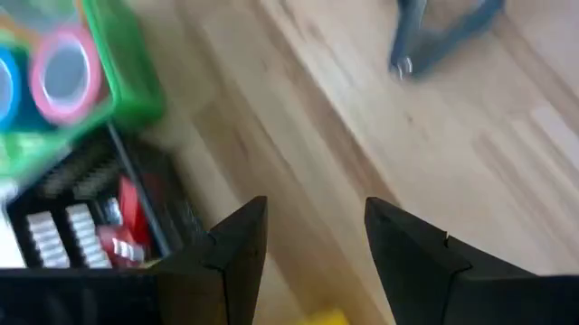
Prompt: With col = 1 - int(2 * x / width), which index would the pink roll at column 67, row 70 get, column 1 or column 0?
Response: column 1

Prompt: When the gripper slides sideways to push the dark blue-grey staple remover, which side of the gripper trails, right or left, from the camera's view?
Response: left

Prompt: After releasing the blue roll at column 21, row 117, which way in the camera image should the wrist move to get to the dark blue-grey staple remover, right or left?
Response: right

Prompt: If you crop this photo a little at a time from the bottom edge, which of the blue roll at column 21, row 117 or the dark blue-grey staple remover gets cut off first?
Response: the blue roll

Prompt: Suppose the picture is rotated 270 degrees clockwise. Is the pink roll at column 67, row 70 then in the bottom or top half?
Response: bottom

